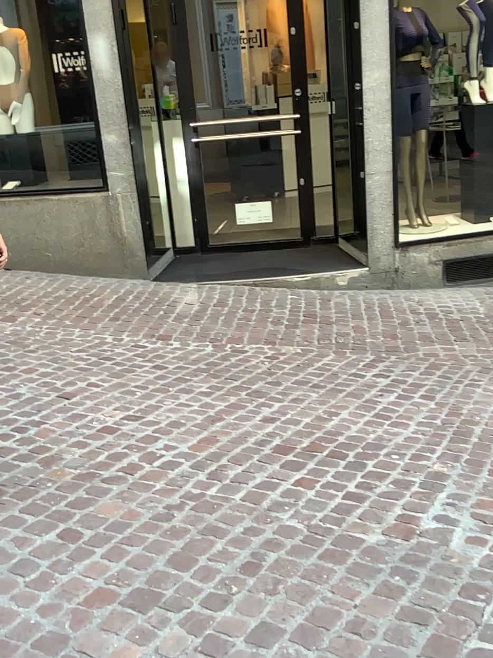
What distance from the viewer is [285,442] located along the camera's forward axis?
11.5 feet

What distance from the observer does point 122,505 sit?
2.95 meters

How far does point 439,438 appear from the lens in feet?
11.7

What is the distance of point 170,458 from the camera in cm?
334

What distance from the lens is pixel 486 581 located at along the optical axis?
2.47m

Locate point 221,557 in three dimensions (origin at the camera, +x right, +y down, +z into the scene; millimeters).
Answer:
(-77, 716, 2624)

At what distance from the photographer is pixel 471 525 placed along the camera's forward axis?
280 cm

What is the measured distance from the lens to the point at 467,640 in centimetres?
221

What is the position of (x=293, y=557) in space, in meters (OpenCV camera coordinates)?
(0.15, 0.72, 2.62)

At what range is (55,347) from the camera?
4.80 meters

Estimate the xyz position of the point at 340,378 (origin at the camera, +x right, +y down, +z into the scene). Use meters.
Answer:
(0.49, 0.26, 4.35)

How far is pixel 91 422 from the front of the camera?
3700 millimetres
